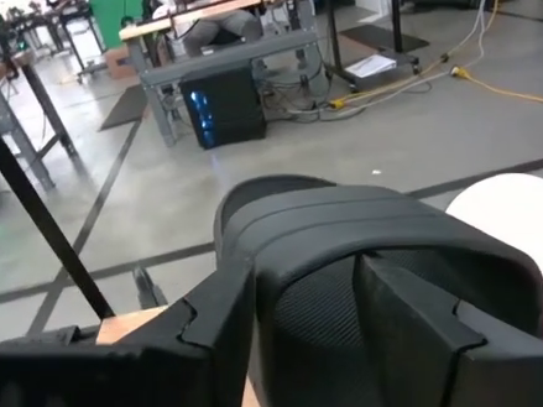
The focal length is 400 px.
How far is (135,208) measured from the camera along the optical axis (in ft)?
7.723

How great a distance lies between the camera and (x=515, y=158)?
6.556ft

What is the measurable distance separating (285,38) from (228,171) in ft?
3.485

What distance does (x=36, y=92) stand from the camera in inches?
119.91

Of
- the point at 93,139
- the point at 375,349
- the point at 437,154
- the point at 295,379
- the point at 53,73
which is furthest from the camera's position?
the point at 53,73

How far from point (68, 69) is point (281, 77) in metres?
3.141

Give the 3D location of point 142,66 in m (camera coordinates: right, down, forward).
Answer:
(-0.924, -0.986, 2.839)

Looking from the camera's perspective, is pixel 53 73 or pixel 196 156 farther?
pixel 53 73

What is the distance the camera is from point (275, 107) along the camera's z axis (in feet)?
10.181

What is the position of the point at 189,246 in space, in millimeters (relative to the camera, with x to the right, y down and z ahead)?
(-393, 208, 1920)

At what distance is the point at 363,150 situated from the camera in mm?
2374

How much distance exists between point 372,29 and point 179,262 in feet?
11.966

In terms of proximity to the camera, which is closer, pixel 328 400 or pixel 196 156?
pixel 328 400

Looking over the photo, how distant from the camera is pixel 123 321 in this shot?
0.257 m

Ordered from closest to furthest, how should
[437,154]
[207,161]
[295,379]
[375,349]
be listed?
[375,349] < [295,379] < [437,154] < [207,161]

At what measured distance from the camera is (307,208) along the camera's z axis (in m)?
0.131

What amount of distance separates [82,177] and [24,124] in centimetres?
68.7

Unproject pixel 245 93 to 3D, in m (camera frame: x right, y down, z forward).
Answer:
(-0.175, -0.735, 2.670)

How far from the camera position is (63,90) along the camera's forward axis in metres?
5.059

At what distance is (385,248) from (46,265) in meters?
2.306

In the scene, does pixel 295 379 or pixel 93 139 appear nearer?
pixel 295 379

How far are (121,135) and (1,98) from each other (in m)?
1.022

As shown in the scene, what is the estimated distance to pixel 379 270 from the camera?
3.58 inches
